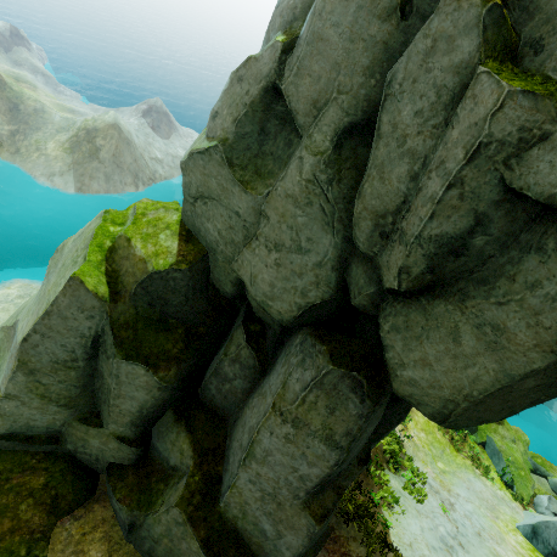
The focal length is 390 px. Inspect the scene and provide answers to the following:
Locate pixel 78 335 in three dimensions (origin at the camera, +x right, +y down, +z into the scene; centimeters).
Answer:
(-448, 124, 892)

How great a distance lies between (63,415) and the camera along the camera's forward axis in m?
10.1

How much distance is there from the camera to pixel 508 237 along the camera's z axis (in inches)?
175

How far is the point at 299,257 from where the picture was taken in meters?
6.78

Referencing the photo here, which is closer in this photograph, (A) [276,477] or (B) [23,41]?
(A) [276,477]

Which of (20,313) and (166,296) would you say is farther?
(20,313)

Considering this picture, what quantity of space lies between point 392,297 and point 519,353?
173cm

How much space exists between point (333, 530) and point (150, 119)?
48.1m

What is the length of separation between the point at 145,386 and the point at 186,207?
168 inches

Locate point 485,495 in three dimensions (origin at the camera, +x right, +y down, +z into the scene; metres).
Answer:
(9.55, 9.89, 18.26)

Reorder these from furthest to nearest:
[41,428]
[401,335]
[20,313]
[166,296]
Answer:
[20,313]
[41,428]
[166,296]
[401,335]

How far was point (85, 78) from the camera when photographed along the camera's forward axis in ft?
255

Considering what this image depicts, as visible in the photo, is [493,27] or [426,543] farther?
[426,543]

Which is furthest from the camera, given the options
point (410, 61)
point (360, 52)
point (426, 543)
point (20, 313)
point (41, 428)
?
point (426, 543)

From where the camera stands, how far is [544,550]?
1594cm

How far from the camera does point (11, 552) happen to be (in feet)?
28.6

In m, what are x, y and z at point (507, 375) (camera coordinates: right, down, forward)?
(2.96, 1.23, 5.03)

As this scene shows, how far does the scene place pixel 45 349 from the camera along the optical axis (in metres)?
9.08

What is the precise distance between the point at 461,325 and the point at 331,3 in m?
4.64

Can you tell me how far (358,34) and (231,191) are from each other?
3442mm

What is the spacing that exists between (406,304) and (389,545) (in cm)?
957

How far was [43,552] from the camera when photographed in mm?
9072

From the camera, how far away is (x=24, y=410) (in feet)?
32.0
